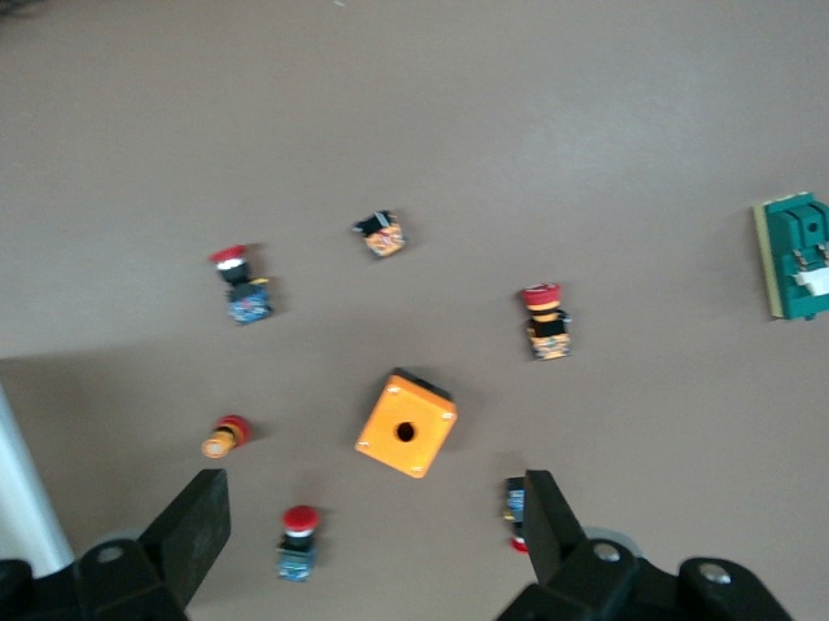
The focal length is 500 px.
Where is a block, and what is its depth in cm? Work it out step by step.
Location: (412, 419)
Opposite edges: (375, 407), (443, 441)
Apparent span = √((443 − 375)² + (441 − 407)²) = 76 px
Physical span ≈ 7.6 cm
Distance from the camera = focal length × physical span / apparent span = 500 × 7.6 / 76 = 50.0 cm
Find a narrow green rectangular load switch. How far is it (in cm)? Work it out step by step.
Location: (793, 223)
Opposite edges: (791, 196), (791, 318)
Apparent span = 318 − 196 = 122 px
Physical span ≈ 12.1 cm
Distance from the camera = focal length × physical span / apparent span = 500 × 12.1 / 122 = 49.6 cm
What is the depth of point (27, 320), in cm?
55.5
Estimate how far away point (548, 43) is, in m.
0.49
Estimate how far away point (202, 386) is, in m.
0.56
